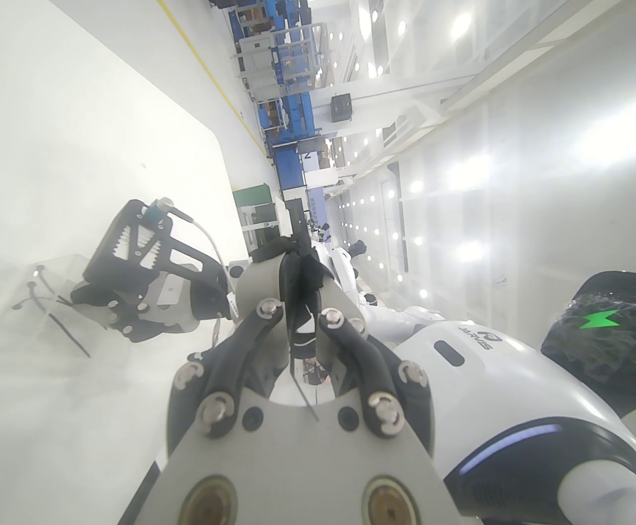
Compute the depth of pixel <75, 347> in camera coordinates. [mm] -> 238 millimeters
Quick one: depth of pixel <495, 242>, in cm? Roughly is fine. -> 407 centimeters
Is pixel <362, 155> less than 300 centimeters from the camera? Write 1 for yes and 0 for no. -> 0
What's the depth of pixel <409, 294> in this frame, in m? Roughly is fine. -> 6.16 meters
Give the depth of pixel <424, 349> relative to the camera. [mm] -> 446 millimeters
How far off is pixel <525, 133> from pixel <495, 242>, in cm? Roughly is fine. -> 175 centimeters
